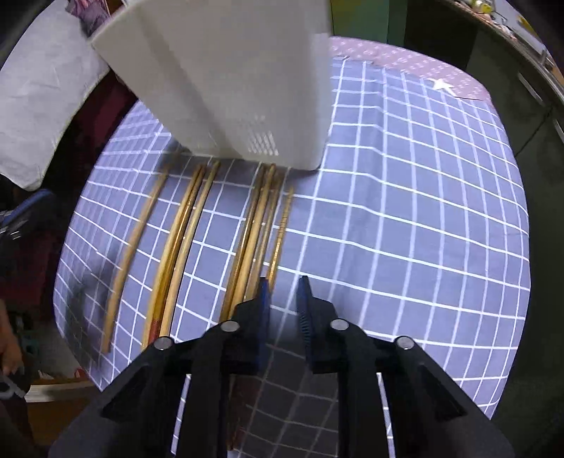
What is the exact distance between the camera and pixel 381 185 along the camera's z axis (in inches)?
5.97

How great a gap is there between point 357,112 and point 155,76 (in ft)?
0.57

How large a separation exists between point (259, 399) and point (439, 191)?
0.697 ft

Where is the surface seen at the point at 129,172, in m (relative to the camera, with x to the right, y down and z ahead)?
(-0.191, -0.077, 0.220)

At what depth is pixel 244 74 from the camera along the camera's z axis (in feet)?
0.28

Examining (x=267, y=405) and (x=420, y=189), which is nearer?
(x=267, y=405)

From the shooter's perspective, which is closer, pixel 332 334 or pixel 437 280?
pixel 332 334

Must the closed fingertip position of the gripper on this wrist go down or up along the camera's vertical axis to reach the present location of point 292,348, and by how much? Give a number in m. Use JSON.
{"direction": "down", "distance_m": 0.041}

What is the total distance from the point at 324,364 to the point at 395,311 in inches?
3.32

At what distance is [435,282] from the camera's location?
12.3cm

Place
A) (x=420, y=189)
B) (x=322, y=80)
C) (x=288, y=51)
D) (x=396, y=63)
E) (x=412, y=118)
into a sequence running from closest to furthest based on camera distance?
(x=288, y=51), (x=322, y=80), (x=420, y=189), (x=412, y=118), (x=396, y=63)

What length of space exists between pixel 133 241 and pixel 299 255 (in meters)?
0.17

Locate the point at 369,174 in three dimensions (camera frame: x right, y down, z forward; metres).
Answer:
(0.070, -0.045, 0.155)

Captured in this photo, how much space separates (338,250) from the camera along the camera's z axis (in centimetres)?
14.4

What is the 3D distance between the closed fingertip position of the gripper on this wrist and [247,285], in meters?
0.03

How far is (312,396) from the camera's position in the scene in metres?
0.12

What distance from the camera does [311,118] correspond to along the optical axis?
0.11 metres

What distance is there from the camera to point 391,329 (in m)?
0.12

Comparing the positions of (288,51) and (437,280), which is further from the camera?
(437,280)

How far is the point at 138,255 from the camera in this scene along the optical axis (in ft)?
0.58

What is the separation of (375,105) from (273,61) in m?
0.15

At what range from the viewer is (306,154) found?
0.14m

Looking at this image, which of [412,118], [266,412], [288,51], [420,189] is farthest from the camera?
[412,118]

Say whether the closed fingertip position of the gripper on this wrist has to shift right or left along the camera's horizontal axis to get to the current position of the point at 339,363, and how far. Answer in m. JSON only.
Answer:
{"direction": "right", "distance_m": 0.020}

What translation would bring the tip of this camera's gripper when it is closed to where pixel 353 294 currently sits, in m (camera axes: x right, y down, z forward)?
(0.047, 0.004, 0.005)

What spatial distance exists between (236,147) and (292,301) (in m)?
0.12

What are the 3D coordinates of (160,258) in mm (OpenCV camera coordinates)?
(-106, 23, 171)
